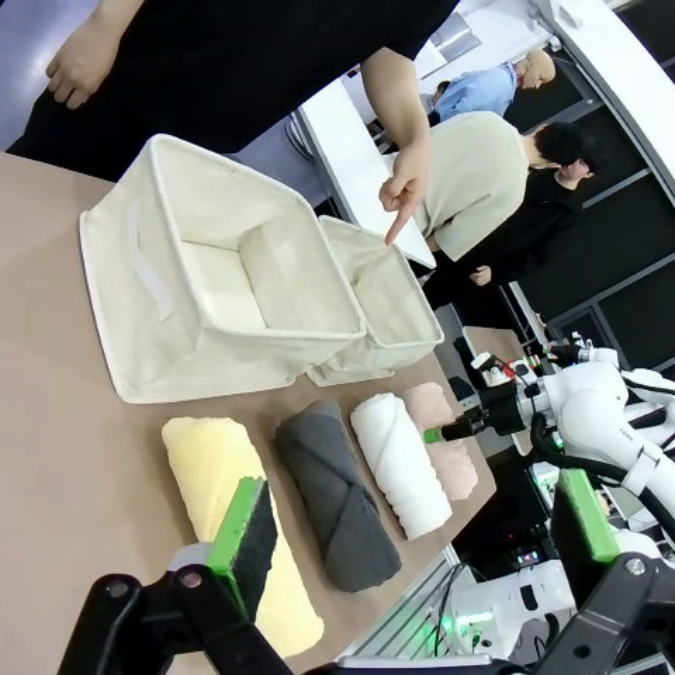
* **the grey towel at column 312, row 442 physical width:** 0.066 metres
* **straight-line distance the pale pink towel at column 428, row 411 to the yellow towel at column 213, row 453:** 0.542 metres
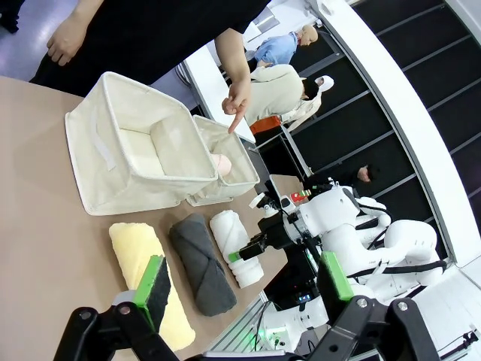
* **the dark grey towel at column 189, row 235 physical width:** 0.066 metres
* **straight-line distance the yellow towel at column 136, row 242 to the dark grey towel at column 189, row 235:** 0.147 metres
